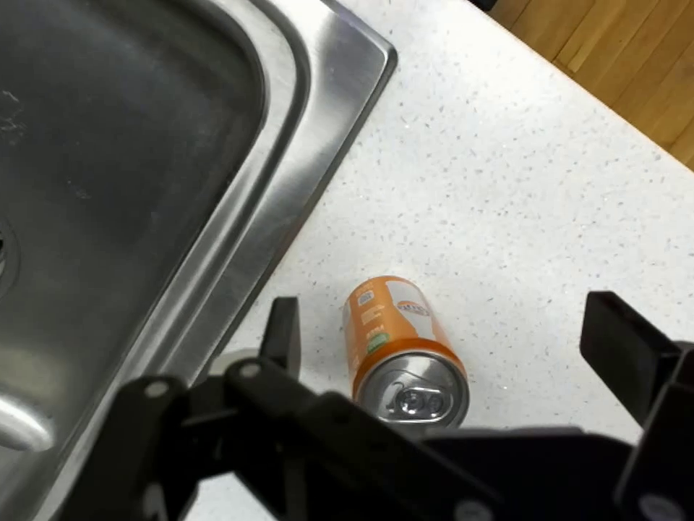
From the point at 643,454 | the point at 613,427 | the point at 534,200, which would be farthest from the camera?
the point at 613,427

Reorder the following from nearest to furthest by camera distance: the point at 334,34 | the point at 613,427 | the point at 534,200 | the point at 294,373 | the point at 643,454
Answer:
the point at 643,454, the point at 294,373, the point at 334,34, the point at 534,200, the point at 613,427

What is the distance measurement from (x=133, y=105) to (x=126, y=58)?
0.110ft

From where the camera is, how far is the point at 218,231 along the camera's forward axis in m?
0.321

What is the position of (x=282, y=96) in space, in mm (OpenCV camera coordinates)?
(-38, -96, 309)

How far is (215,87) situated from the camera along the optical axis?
15.80 inches

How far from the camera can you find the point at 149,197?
0.428 meters

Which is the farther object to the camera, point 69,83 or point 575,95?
point 69,83

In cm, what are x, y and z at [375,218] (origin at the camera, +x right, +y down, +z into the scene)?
(1.8, -2.7, 34.5)

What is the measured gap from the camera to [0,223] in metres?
0.437

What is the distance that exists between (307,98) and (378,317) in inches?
5.21

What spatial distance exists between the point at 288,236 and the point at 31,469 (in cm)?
27.5

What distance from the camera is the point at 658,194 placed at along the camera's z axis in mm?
350

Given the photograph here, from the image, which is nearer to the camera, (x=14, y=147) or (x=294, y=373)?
(x=294, y=373)

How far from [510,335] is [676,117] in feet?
3.643

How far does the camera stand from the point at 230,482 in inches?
15.54

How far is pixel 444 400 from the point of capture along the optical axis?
27.0 cm

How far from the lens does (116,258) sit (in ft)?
1.452

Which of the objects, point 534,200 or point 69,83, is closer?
point 534,200

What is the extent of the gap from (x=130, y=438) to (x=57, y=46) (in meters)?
0.399

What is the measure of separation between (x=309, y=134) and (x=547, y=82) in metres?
0.150

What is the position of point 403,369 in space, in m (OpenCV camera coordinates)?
(0.028, 0.054, 0.265)

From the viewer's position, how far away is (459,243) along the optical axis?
35.3 cm
